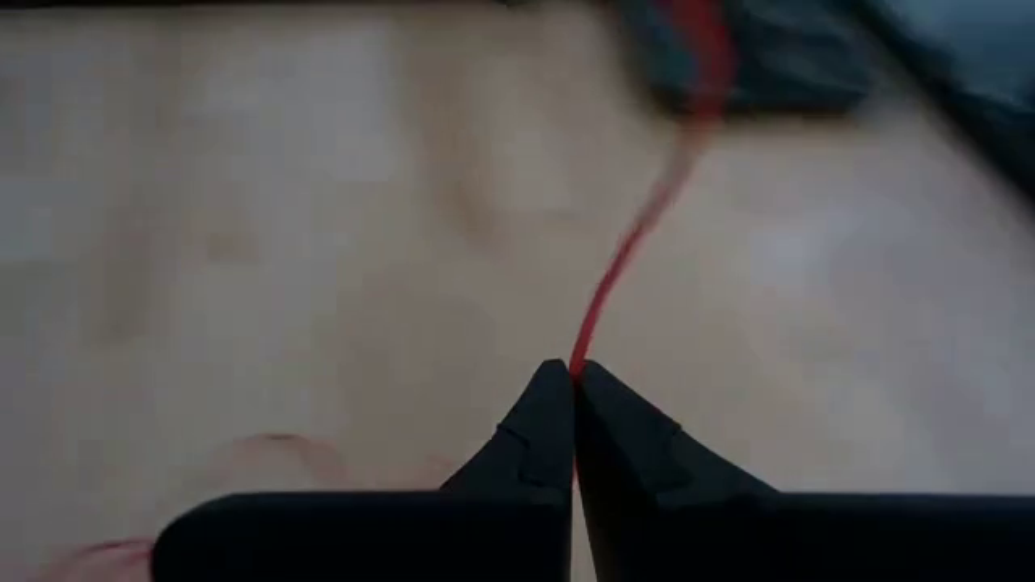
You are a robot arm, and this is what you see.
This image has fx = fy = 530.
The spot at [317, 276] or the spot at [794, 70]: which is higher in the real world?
The spot at [794, 70].
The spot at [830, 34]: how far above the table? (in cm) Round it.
2 centimetres.
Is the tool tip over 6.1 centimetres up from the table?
Yes.
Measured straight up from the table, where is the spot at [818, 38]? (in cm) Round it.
2 centimetres.
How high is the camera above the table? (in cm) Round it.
23 centimetres.
